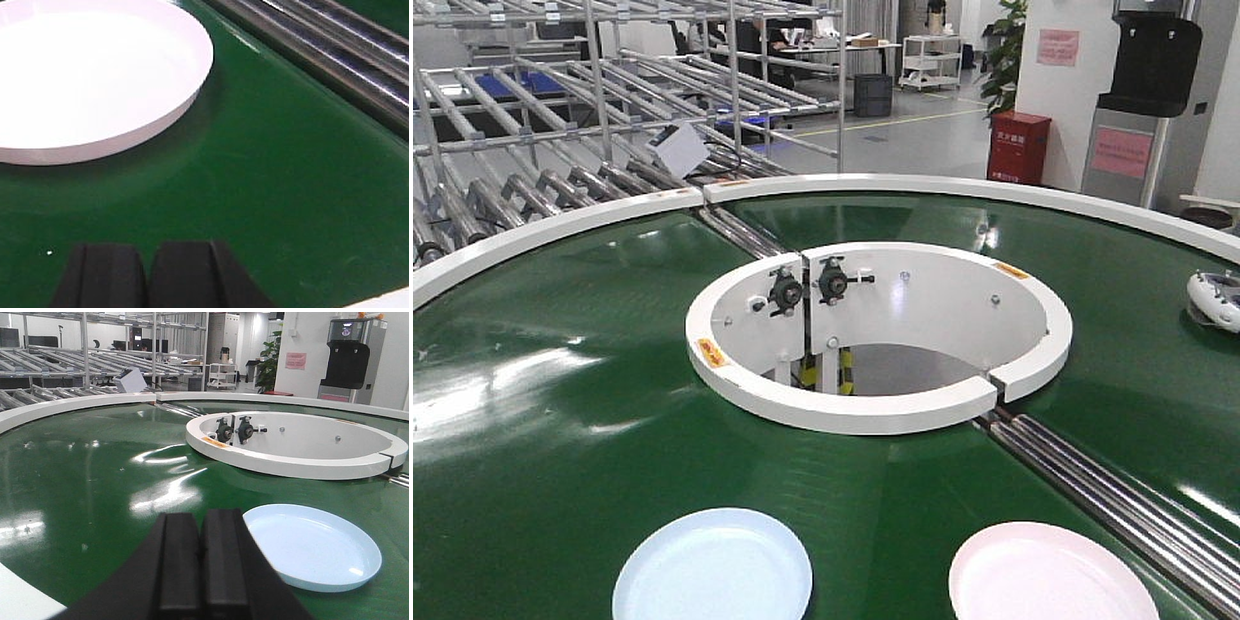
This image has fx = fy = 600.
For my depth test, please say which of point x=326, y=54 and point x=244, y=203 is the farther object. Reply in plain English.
As for point x=326, y=54 and point x=244, y=203, the farther away is point x=326, y=54.
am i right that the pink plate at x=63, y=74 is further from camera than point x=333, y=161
yes
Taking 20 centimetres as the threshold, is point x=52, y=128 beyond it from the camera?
yes
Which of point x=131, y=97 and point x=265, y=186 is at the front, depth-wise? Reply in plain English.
Between point x=131, y=97 and point x=265, y=186, the one closer to the camera is point x=265, y=186.
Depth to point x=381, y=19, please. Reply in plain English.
The z-distance from the camera to point x=381, y=19 is 45.1 centimetres.
